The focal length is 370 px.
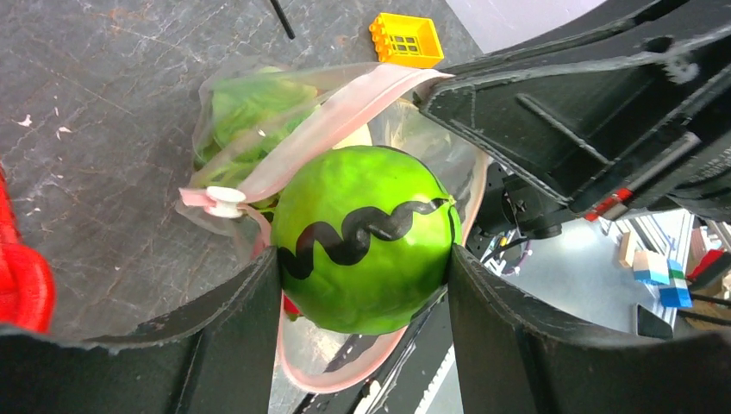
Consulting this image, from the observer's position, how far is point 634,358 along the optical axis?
4.4 centimetres

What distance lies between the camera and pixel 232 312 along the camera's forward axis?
85 mm

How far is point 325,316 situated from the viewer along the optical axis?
0.445 ft

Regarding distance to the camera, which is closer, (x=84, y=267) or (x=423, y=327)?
(x=84, y=267)

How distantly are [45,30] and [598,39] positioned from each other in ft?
1.416

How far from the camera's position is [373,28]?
0.523m

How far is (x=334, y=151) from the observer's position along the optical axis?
14.4cm

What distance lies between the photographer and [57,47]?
1.085 ft

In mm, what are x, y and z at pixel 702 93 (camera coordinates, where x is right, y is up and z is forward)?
(118, 41, 131)

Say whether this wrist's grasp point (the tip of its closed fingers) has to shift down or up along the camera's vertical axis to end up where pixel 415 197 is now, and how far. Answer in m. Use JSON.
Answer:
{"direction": "up", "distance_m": 0.023}

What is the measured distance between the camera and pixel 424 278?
0.132m

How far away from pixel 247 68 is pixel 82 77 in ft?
0.505

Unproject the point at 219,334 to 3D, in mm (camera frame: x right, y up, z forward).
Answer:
(-32, -26, 77)

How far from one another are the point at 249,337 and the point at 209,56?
0.392m

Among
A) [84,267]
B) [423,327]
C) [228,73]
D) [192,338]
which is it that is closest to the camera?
[192,338]

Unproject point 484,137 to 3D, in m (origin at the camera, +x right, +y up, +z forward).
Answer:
(0.045, 0.028, 0.149)

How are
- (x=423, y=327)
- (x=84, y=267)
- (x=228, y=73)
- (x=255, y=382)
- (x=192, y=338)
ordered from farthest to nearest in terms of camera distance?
(x=423, y=327) → (x=228, y=73) → (x=84, y=267) → (x=255, y=382) → (x=192, y=338)

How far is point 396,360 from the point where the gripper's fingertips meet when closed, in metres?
0.328

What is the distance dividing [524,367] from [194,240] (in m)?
0.345

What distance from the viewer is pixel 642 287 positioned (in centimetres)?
76.7

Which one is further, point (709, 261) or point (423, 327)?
point (709, 261)

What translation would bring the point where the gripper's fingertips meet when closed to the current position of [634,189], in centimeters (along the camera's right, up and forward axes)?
(11.0, 2.6, 0.2)

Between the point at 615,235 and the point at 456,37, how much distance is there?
511 mm

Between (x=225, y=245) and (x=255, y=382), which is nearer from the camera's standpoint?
(x=255, y=382)

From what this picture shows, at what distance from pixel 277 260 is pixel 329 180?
0.034 metres

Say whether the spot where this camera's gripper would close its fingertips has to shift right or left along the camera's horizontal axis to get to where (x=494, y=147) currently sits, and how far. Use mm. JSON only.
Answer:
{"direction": "right", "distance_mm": 52}

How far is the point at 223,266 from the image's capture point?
362 millimetres
